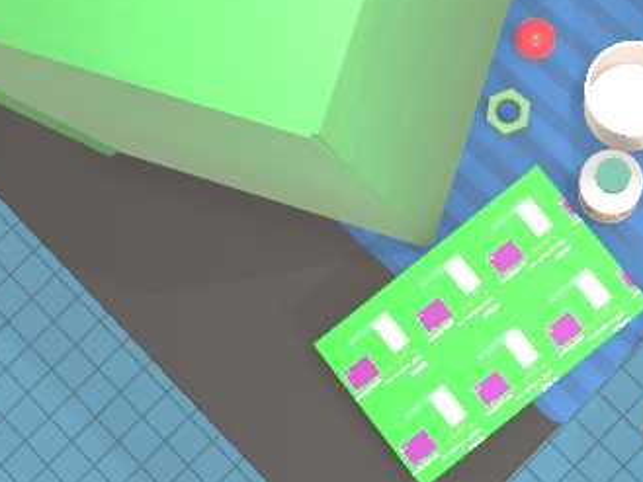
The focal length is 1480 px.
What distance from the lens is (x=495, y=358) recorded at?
1.315 meters

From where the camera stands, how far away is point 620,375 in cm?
225.7

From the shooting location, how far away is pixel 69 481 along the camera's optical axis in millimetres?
2378

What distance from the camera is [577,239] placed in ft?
4.306

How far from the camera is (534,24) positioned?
4.492 ft

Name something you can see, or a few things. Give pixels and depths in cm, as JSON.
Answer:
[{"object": "mug", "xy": [636, 94], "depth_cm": 138.1}, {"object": "nut", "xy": [499, 102], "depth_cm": 138.5}, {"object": "ball", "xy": [534, 38], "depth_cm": 136.6}]

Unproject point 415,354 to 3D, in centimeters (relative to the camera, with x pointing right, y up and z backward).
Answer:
(8.4, -10.0, -132.7)

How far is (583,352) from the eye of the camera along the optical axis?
4.276 feet

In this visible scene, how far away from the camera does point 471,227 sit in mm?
1328

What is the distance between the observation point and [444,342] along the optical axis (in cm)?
132.3
